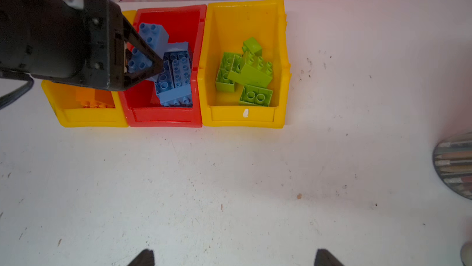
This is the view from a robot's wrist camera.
The estimated width of the yellow bin located at x=238, y=21 is 0.126 metres.
The longest visible dimension of the yellow bin located at x=238, y=21 is 0.188 metres.
